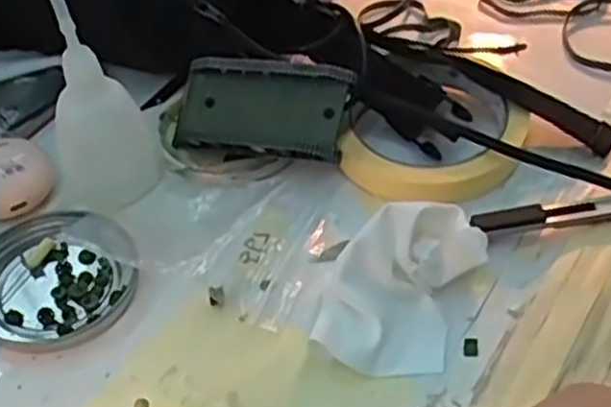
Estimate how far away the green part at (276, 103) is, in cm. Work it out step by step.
Opposite edges: (183, 98), (344, 114)
Real size ≈ 8.0 cm
Apparent size = √((344 − 183)² + (114 − 98)²) = 162 px
Focal length ≈ 770 px
Depth = focal length × real size / apparent size = 770 × 8.0 / 162 = 38.0 cm
